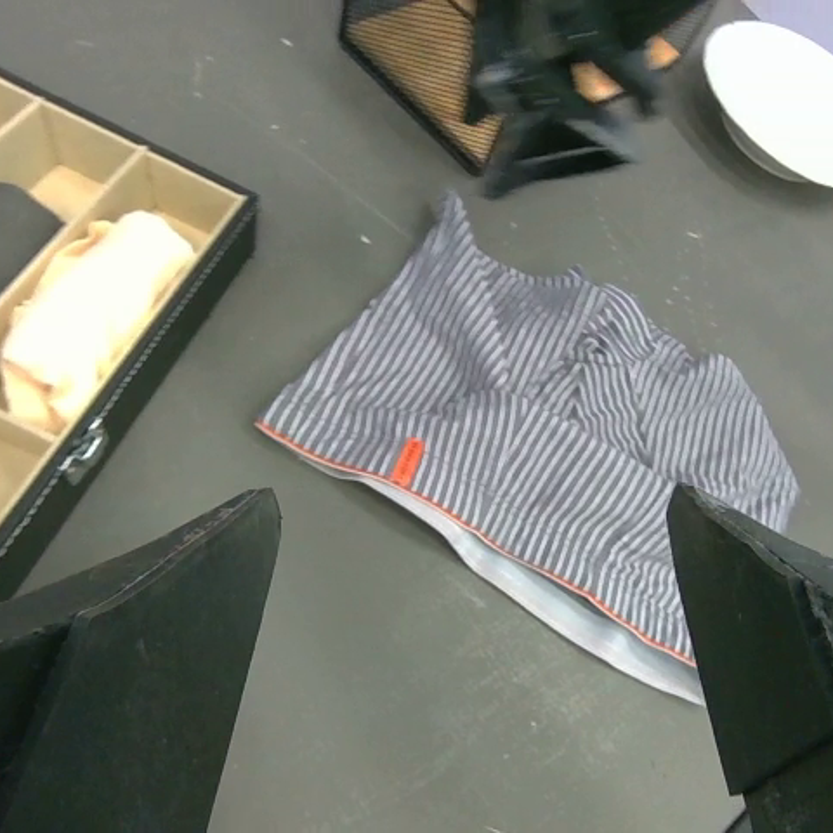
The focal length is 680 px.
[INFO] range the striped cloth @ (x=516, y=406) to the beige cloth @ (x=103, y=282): 22.6 centimetres.
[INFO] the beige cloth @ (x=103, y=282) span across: 5.1 centimetres.
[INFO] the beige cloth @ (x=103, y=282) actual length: 11.6 centimetres.
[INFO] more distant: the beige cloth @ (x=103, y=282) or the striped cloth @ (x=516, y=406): The striped cloth.
